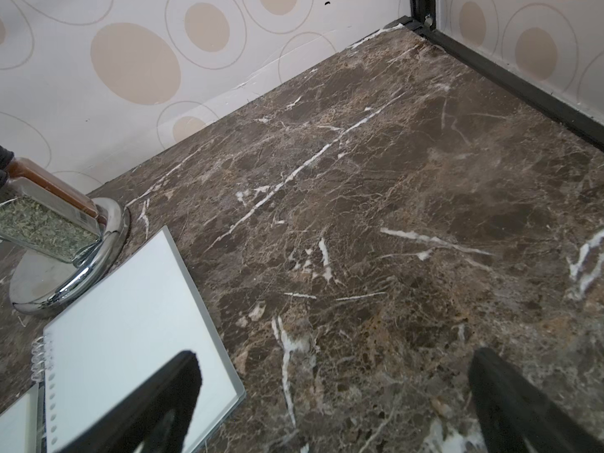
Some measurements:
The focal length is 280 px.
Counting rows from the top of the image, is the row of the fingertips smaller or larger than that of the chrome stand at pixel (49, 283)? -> larger
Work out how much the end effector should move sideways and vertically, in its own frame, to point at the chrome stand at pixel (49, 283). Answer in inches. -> left by 12.7 and down by 4.9
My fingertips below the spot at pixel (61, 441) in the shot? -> no
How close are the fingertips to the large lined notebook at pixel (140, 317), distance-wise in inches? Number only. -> 10.0
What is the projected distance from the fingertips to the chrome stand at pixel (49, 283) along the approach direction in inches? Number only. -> 7.0
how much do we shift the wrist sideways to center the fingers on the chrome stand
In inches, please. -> left by 12.7
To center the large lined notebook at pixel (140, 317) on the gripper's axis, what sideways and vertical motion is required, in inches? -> left by 7.3 and down by 4.7
